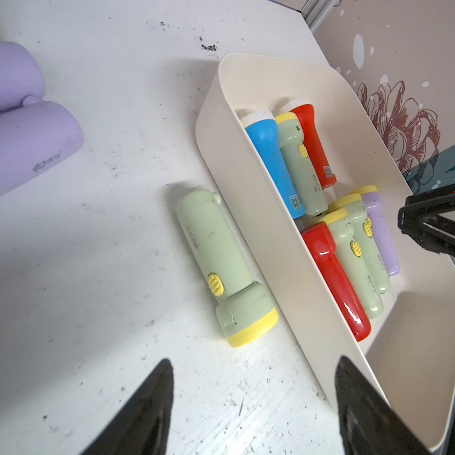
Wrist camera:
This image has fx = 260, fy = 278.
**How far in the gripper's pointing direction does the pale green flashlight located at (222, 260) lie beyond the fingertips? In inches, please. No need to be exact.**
roughly 4 in

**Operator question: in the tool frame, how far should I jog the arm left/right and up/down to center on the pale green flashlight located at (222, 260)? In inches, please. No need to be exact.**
left: 1 in and down: 1 in

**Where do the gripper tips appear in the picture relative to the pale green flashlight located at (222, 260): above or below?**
below

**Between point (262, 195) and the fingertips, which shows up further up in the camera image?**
point (262, 195)

